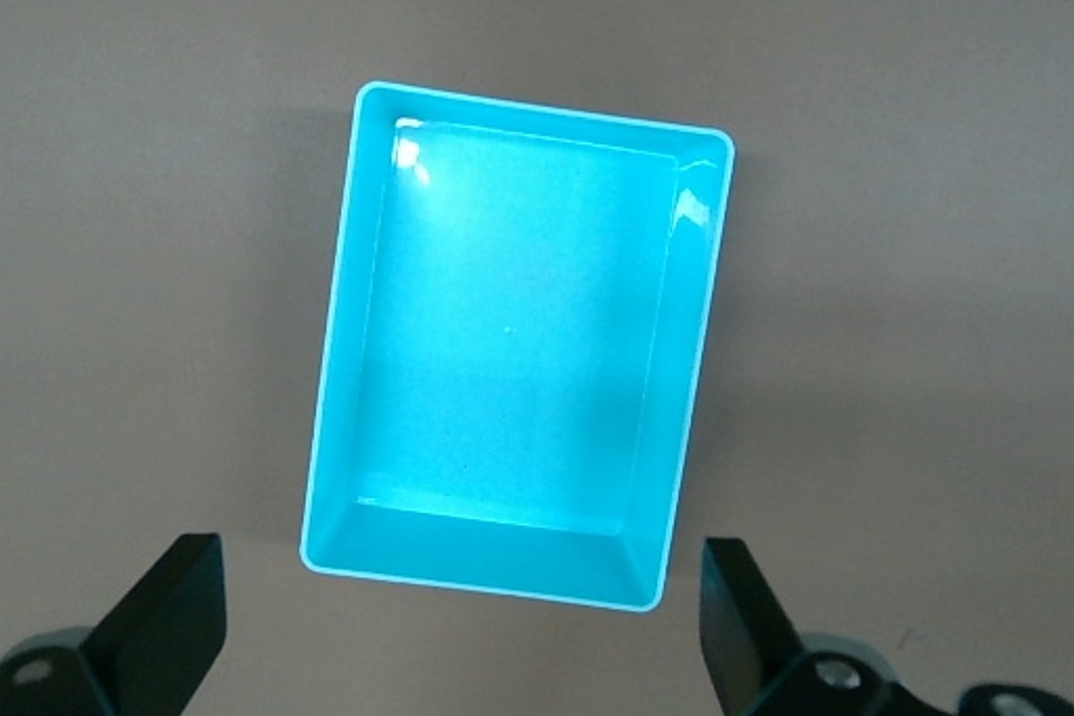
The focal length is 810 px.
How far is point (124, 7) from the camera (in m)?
0.596
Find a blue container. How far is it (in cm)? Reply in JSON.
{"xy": [528, 252], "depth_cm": 61.9}
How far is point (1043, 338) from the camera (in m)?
0.638
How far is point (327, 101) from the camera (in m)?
0.606
